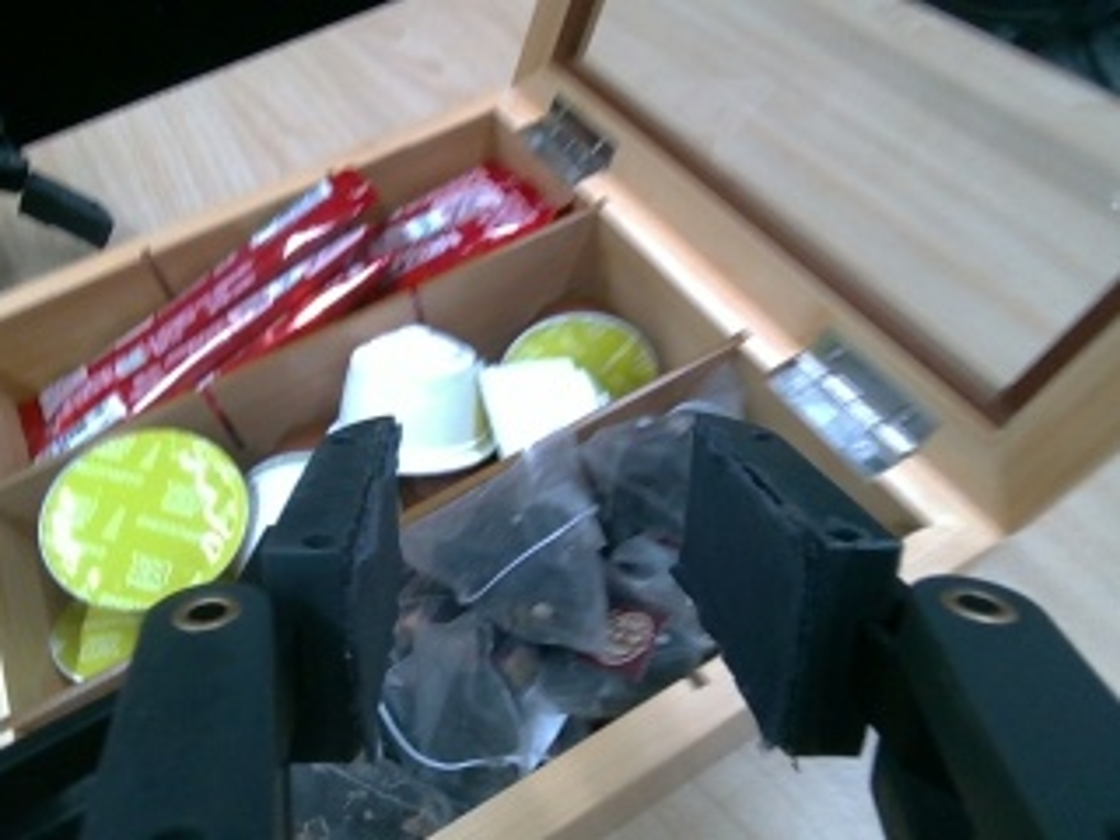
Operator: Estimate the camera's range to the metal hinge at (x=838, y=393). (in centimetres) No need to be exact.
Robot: It's 20 cm away.
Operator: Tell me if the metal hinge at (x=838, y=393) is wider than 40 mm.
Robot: Nope
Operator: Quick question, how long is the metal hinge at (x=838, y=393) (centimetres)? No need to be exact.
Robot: 4 cm, roughly.
